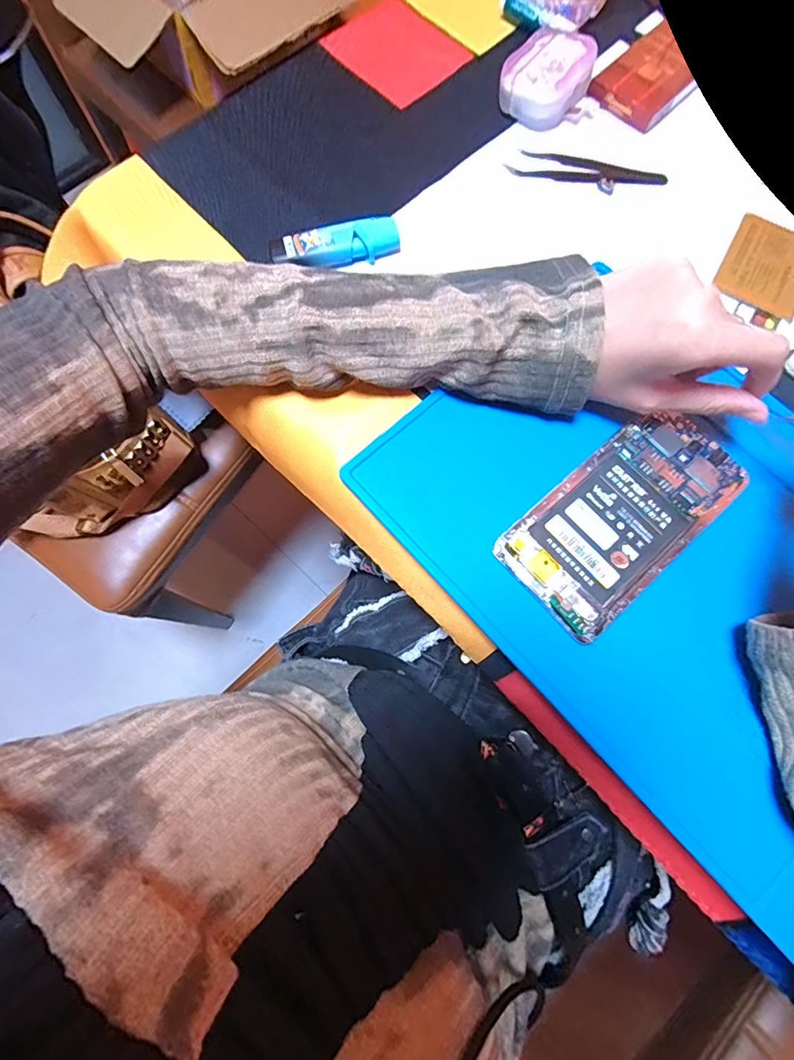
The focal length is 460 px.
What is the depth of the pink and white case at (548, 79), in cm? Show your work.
Edges: (547, 27), (547, 130)
True size parallel to the image plane ≈ 7.5 cm
Size in pixels = 130 - 27 = 103 px
Distance from the camera = focal length · true size / size in pixels = 460 · 7.5 / 103 = 33.5 cm
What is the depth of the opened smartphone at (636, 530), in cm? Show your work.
Edges: (535, 598), (704, 432)
True size parallel to the image plane ≈ 13.0 cm
Size in pixels = √((704 - 535)² + (598 - 432)²) = 237 px
Distance from the camera = focal length · true size / size in pixels = 460 · 13.0 / 237 = 25.2 cm
